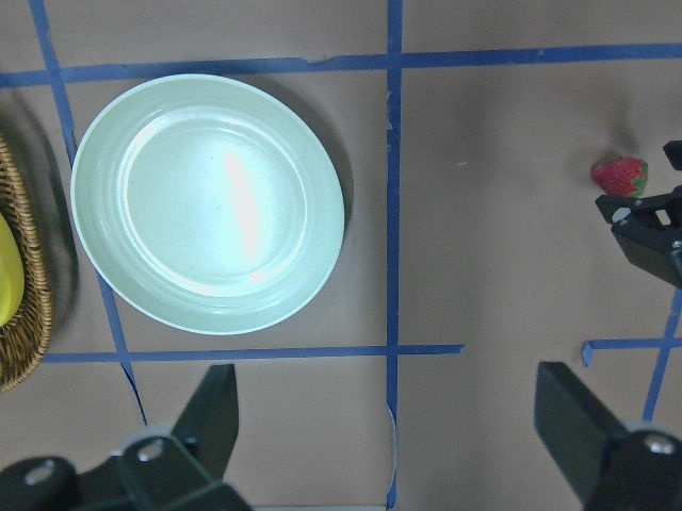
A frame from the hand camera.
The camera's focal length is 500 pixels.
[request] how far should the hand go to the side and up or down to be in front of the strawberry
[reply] The planar move that aligns the end effector with the strawberry is 17.5 centimetres to the right and 5.3 centimetres up.
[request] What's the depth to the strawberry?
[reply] The strawberry has a depth from the camera of 34.5 centimetres.
